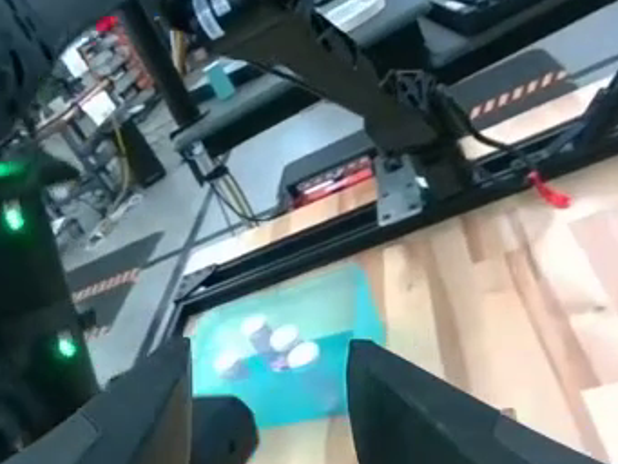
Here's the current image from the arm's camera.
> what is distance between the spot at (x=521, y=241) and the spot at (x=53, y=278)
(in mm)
464 mm
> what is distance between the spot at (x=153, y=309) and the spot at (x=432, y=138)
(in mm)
2387 mm
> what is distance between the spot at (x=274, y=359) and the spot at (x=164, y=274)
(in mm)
2624 mm
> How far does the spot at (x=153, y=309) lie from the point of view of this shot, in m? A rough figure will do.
2.80 m
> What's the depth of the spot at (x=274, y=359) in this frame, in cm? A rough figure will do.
57 cm
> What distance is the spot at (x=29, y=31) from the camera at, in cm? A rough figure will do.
24 cm
